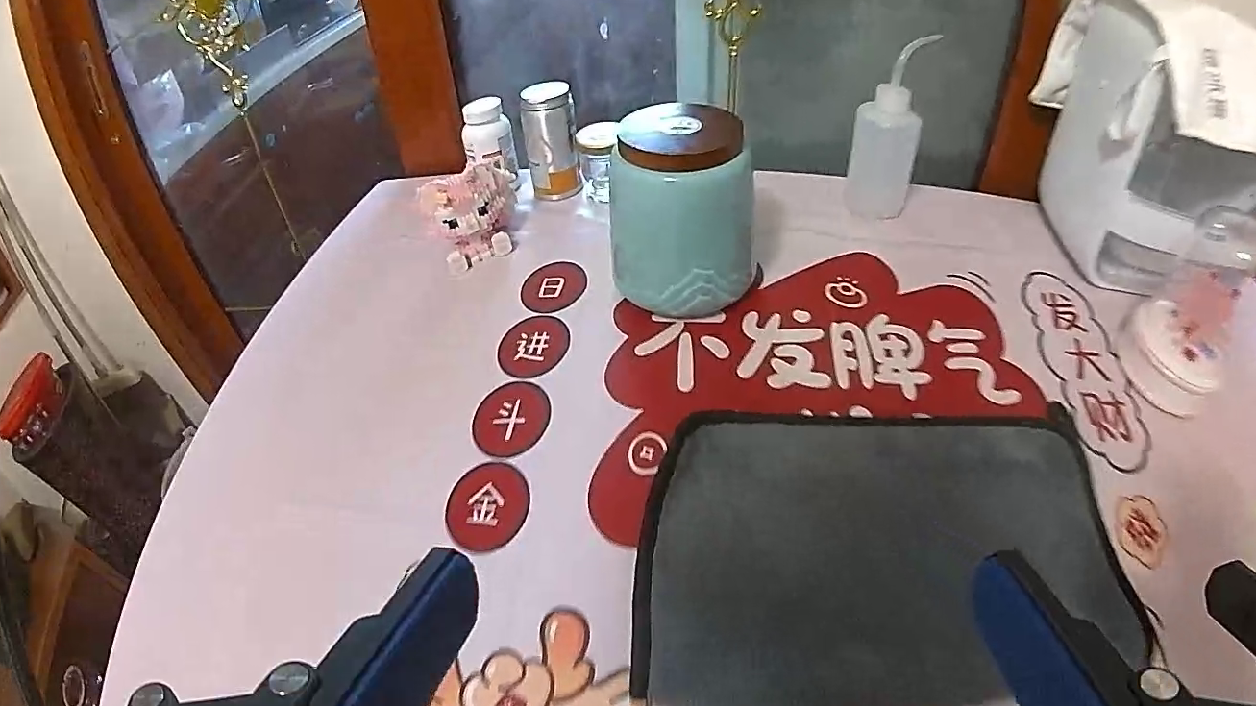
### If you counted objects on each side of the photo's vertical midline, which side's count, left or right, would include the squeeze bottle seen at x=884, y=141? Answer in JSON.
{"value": "right"}

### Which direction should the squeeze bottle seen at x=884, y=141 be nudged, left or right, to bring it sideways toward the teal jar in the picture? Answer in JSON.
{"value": "left"}

